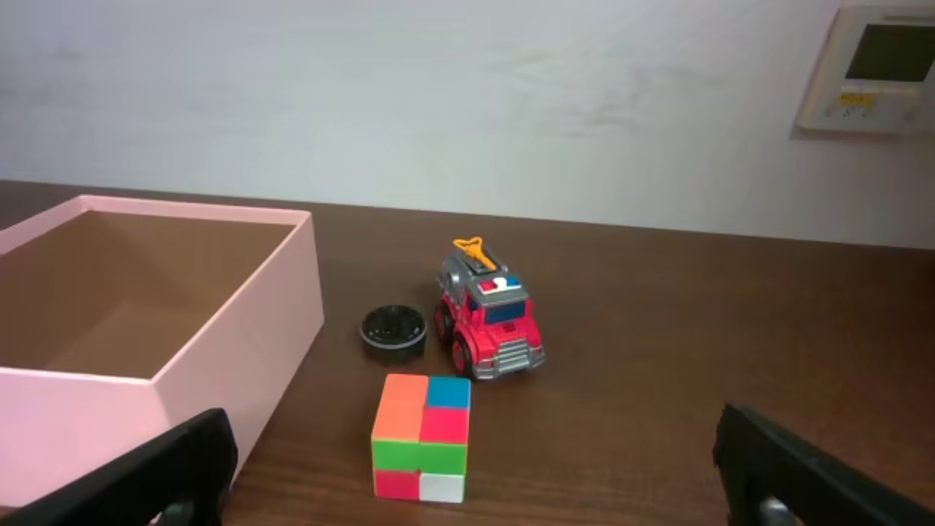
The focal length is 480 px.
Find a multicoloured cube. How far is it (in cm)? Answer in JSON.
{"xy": [424, 414], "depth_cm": 26.1}
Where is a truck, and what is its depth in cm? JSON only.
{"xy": [485, 322], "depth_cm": 34.2}
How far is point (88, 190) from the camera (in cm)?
64.8
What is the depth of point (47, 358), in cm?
35.1
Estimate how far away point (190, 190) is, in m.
0.659
